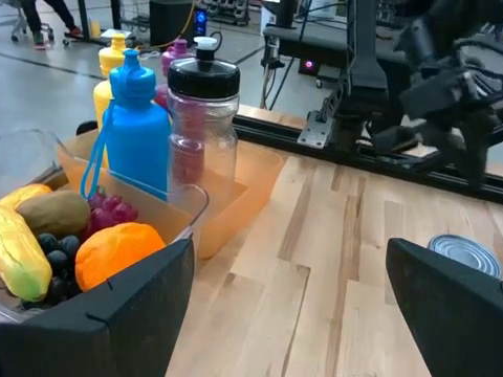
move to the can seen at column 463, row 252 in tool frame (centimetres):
right 23.5; down 15.5; forward 26.4
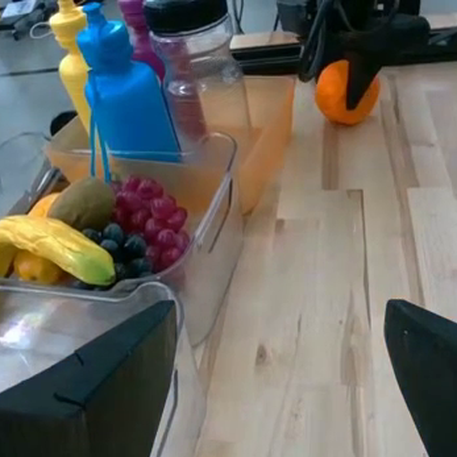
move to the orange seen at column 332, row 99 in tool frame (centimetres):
right 9.0; up 4.1; forward 42.2
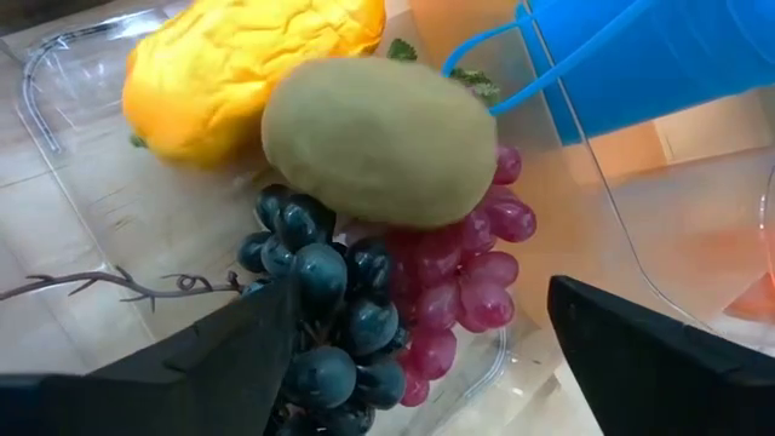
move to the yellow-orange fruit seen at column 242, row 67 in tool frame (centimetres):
left 5.8; up 5.9; forward 3.9
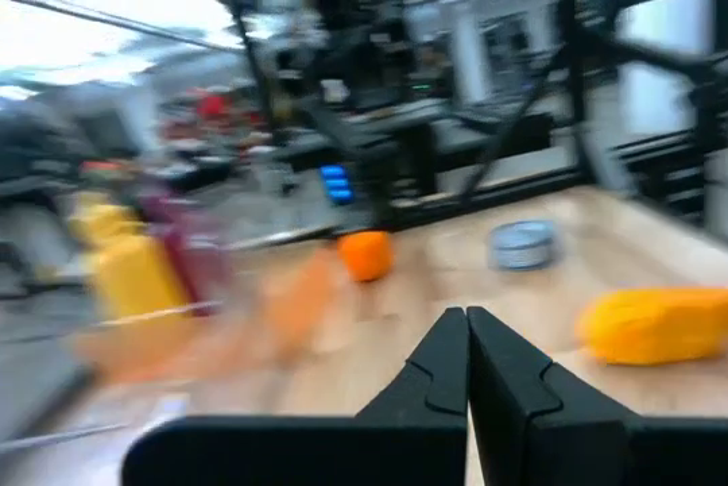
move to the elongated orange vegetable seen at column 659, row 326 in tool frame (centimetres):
right 15.8; down 10.6; forward 18.1
